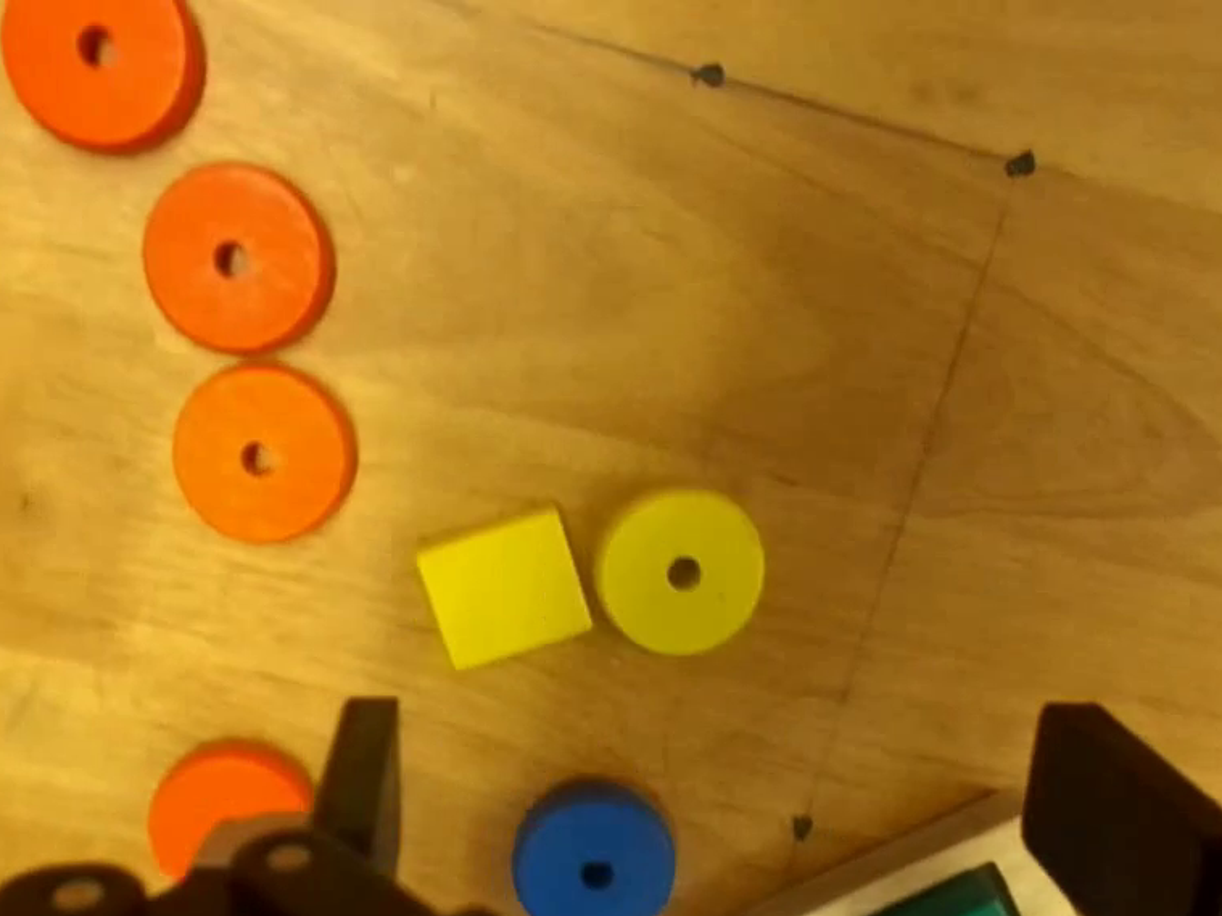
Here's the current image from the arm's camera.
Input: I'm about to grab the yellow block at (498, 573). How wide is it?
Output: About 3 cm
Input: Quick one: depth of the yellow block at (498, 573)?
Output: About 25 cm
